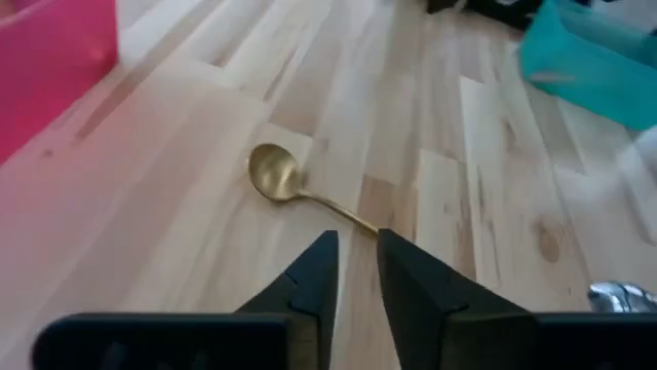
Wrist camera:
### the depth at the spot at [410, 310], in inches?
About 3.0 in

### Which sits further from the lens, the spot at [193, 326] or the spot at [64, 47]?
The spot at [64, 47]

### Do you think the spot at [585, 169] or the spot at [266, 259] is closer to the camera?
The spot at [266, 259]

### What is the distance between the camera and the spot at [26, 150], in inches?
About 7.5 in

